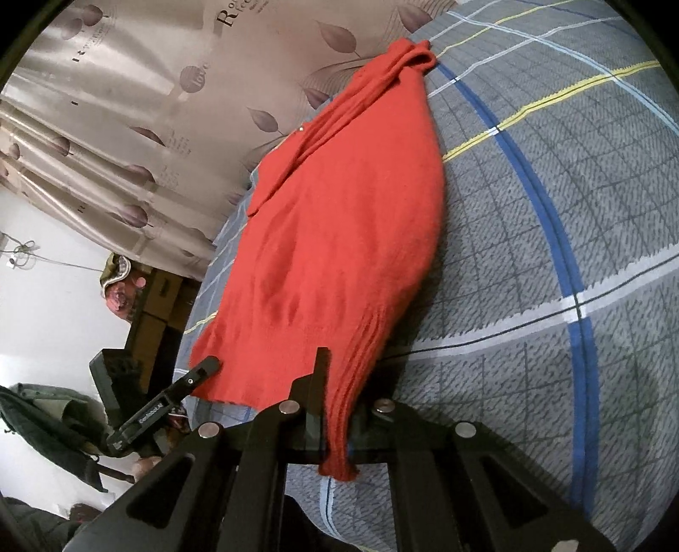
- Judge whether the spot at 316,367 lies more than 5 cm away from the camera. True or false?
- true
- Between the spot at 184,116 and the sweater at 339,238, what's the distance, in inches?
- Around 25.1 in, point to point.
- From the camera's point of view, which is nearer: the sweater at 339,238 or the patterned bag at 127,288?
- I'd say the sweater.
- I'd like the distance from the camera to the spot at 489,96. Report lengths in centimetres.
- The depth is 11.5 cm.
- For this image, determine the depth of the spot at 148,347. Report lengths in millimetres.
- Maybe 949 mm.
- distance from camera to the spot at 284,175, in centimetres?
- The spot at 284,175 sits about 37.7 cm away.
